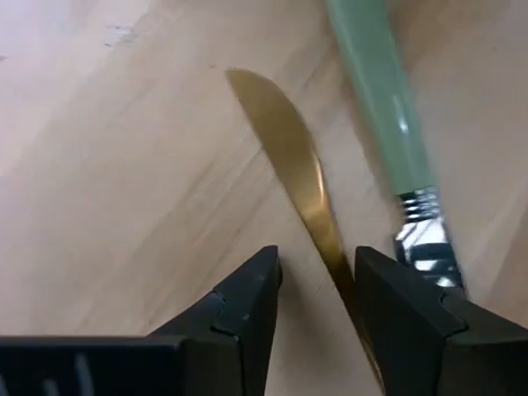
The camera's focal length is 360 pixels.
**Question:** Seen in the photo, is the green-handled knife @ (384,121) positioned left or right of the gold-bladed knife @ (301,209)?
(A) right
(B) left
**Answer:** A

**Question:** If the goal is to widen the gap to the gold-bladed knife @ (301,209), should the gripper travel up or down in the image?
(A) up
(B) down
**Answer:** B

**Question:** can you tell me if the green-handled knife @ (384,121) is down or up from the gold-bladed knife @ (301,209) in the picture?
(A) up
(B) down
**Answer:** A

